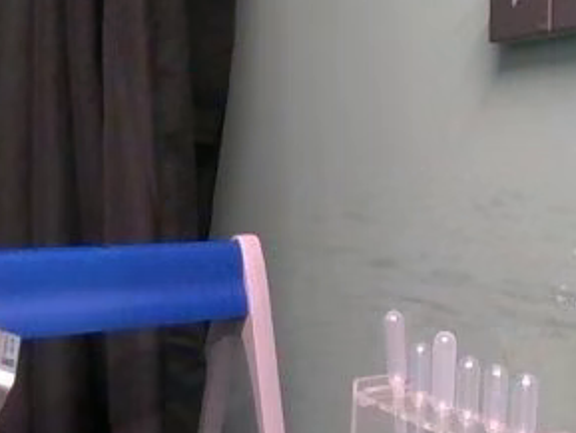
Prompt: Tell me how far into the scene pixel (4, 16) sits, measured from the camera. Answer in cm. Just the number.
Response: 116.9

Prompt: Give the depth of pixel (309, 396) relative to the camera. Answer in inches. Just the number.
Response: 51.3

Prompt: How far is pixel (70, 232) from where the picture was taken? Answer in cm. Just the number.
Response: 111.1

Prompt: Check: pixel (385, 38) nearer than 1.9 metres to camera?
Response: yes

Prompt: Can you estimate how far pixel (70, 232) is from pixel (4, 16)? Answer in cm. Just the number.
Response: 33.5

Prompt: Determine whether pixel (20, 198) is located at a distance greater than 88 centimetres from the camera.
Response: yes

